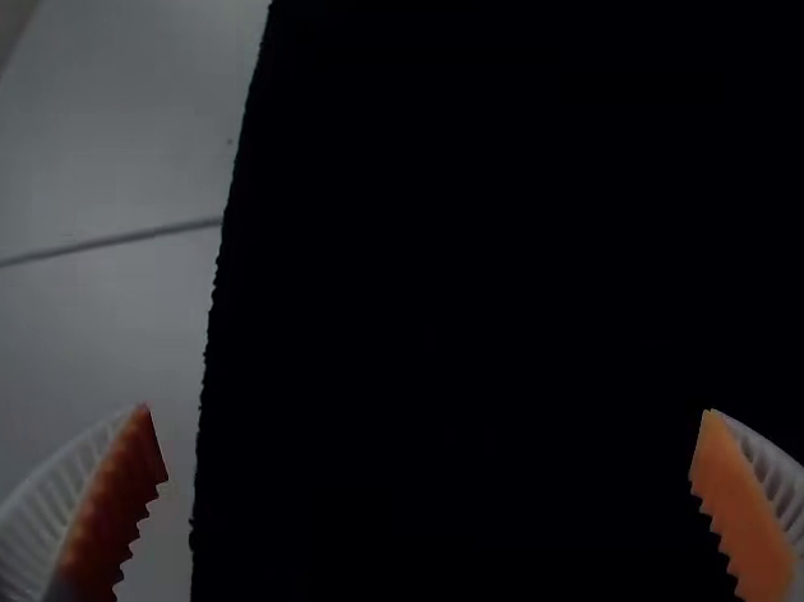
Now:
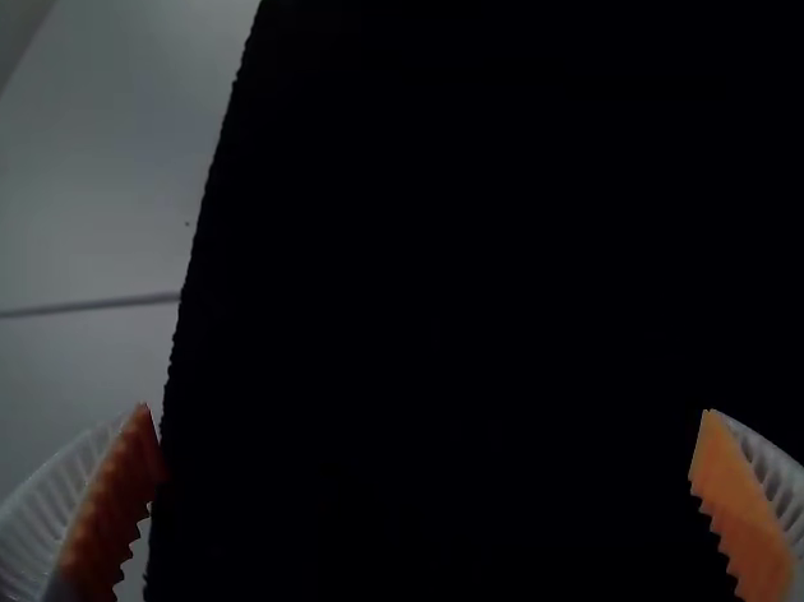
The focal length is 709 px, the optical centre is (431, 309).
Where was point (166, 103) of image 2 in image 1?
[194, 36]
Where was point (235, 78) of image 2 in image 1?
[266, 7]
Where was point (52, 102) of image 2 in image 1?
[72, 47]
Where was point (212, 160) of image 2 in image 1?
[247, 85]
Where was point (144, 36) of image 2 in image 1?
out of view
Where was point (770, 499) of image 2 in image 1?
on the gripper
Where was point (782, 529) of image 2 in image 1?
on the gripper
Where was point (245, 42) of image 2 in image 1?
out of view
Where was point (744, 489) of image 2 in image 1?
on the gripper
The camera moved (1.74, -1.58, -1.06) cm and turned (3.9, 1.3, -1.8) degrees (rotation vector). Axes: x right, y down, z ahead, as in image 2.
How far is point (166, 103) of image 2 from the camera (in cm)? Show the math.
Same point in image 1: (194, 36)
Lens distortion: too large to triangulate
Depth ≈ 37.8 cm
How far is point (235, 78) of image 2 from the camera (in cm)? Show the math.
Same point in image 1: (266, 7)
Lens distortion: too large to triangulate
Depth ≈ 37.6 cm
